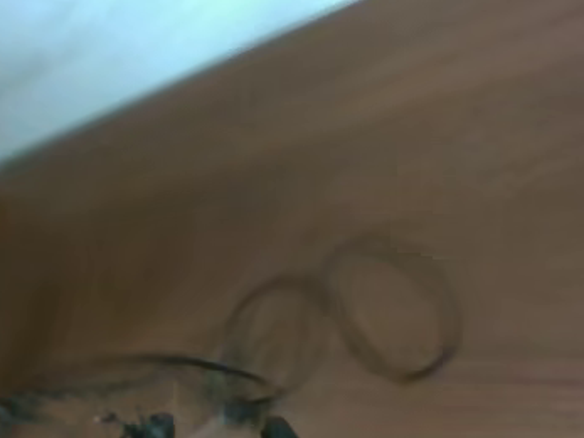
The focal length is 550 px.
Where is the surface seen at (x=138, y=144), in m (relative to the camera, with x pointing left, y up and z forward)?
(0.213, 0.104, 0.743)

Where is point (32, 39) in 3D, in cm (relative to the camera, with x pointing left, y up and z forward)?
(31.7, 22.0, 64.2)

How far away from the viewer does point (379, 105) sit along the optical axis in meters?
0.556

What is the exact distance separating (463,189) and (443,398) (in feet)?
0.570

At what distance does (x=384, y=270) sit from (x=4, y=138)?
688 mm

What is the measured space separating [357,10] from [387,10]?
0.037 meters

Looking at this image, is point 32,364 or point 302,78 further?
point 32,364

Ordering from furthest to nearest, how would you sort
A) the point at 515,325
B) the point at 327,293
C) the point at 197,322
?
the point at 197,322
the point at 327,293
the point at 515,325

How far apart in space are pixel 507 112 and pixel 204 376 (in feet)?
1.254

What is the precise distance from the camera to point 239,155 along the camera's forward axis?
636mm

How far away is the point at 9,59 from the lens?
67.3 cm

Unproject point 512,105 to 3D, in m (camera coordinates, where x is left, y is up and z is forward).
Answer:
(-0.182, 0.094, 0.487)

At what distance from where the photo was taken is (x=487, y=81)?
1.659ft

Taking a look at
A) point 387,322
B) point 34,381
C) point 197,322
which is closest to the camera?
point 387,322

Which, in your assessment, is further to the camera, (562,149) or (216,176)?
(216,176)

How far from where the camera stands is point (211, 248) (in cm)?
61.6

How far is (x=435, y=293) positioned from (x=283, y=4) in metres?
0.354

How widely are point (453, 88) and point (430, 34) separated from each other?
68 mm

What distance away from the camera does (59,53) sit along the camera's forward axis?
2.191 ft

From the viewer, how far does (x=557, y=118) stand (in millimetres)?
465

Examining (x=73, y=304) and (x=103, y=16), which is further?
(x=73, y=304)

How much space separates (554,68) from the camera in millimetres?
479

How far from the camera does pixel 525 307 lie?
432 mm
